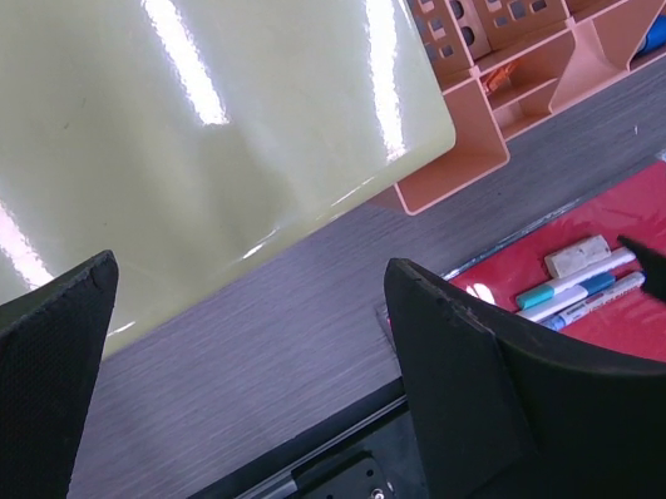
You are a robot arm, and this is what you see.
Looking at the image, how far left or right of the fingertips is the marker near (537, 295)?
0.235m to the right, roughly.

Suppose you drive the end effector forward by 0.2m. Would you still come up short of the marker near (537, 295)? (Y/N)
N

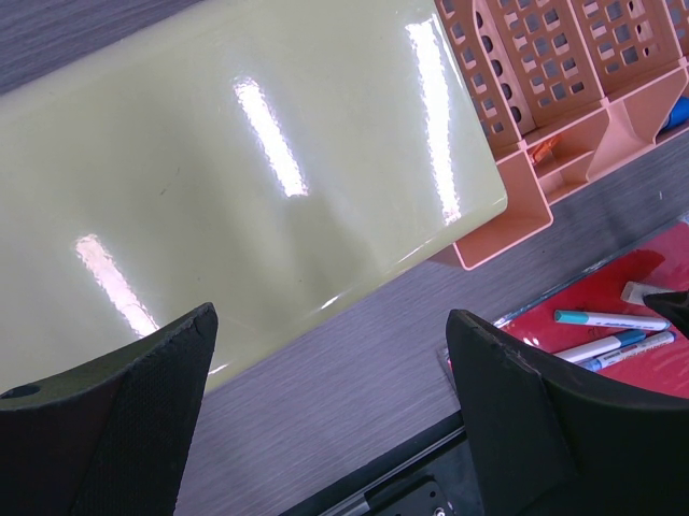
Looking at the image, how far left or right of the fingertips is the marker near (628, 338)?
0.290m to the right, roughly.

Suppose you drive the end effector forward by 0.082m. Would you still come up short of the marker near (628, 338)? (Y/N)
Y

